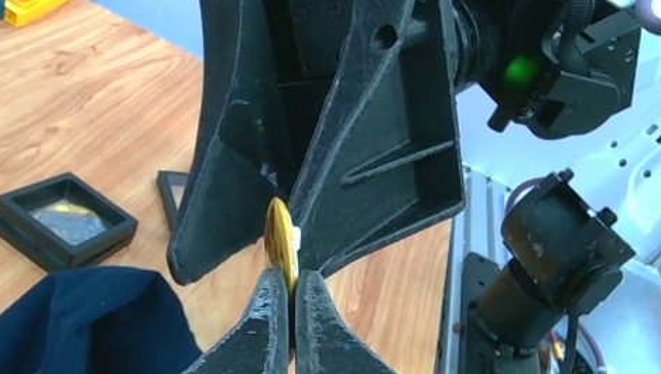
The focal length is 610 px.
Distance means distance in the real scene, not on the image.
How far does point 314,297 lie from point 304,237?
0.049 m

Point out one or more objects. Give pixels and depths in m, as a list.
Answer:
- brooch (281, 246): 0.158 m

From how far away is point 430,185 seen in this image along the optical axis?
0.213m

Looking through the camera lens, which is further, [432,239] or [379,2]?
[432,239]

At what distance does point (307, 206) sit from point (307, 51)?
0.266ft

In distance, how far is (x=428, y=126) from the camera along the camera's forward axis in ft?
0.683

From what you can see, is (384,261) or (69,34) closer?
(384,261)

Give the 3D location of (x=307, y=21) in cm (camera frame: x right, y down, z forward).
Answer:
(-0.9, -6.0, 22.6)

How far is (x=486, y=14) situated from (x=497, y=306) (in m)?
0.297

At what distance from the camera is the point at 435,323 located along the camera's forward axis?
520 mm

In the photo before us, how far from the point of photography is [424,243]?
617 mm

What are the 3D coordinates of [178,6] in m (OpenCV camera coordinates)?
(-0.194, -0.230, 0.776)

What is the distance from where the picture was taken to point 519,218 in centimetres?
48.5

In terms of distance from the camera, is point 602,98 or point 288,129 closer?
point 288,129

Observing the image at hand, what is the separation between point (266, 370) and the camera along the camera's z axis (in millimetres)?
85

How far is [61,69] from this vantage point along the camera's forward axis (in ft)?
1.914

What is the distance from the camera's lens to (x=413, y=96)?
0.677 feet

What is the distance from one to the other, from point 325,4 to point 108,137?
1.206ft
